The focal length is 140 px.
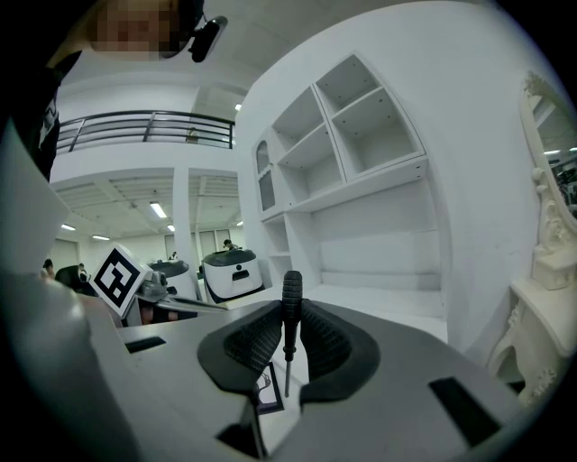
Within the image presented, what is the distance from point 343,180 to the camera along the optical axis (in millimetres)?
509

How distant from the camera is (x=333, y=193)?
0.576 m

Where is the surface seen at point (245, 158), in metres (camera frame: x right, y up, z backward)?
(-0.688, 1.174, -1.917)

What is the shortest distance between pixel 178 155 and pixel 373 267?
2789mm

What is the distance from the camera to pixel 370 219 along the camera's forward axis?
0.667 metres

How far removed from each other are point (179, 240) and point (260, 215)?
1.419 m

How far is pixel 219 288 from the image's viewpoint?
3.749 feet

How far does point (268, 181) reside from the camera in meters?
0.930

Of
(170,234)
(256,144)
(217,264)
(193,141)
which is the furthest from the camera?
(170,234)

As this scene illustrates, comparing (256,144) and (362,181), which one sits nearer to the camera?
(362,181)

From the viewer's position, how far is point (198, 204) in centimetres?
333.1

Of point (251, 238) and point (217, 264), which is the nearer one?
point (217, 264)

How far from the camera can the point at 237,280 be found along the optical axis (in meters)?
1.235

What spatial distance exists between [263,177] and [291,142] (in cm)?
37.1

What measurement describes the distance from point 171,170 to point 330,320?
8.596ft

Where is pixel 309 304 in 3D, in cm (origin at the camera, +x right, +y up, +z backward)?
(1.5, -5.5, -9.7)

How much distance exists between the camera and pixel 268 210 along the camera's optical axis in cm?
94.1
